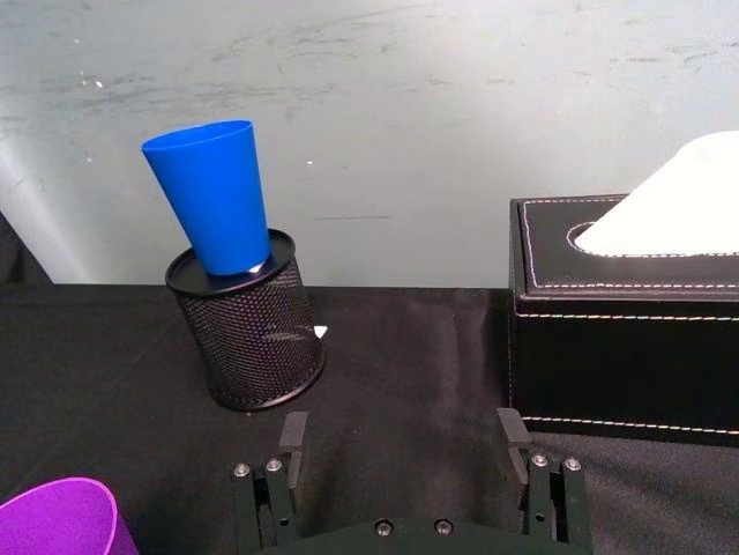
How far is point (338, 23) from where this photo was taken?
557mm

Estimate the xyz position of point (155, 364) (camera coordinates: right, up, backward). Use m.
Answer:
(-0.175, -0.071, -0.371)

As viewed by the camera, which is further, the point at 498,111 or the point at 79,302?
the point at 498,111

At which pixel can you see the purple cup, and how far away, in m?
(58, 516), 0.180 m

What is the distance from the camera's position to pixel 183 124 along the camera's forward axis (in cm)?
69.0

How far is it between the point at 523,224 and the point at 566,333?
0.292 ft

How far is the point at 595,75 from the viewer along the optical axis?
517 millimetres

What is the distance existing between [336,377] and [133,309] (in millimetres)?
251

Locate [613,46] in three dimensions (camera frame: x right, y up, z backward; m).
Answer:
(0.271, 0.256, -0.498)

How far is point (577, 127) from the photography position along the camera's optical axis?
55.1 cm

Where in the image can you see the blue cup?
[221, 197]

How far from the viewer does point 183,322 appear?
42.0 centimetres

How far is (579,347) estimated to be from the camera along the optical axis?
0.223m

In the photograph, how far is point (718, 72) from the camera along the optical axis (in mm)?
486

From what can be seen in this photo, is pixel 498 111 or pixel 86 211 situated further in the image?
pixel 86 211

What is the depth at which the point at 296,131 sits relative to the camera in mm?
647

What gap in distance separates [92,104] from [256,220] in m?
0.624

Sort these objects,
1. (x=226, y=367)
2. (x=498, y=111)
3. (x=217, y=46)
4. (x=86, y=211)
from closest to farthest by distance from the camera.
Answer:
1. (x=226, y=367)
2. (x=498, y=111)
3. (x=217, y=46)
4. (x=86, y=211)
